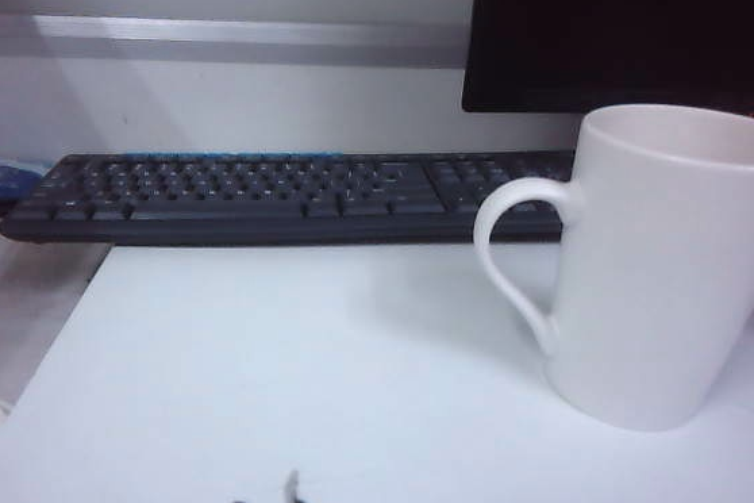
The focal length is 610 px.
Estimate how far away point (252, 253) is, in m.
0.41
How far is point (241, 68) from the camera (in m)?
0.57
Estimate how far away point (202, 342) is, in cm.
31.8
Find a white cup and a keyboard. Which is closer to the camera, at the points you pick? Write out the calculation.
White cup: at (653, 306), depth: about 24.0 cm
Keyboard: at (227, 200), depth: about 42.1 cm
Comparison: 24.0 < 42.1
Closer: white cup
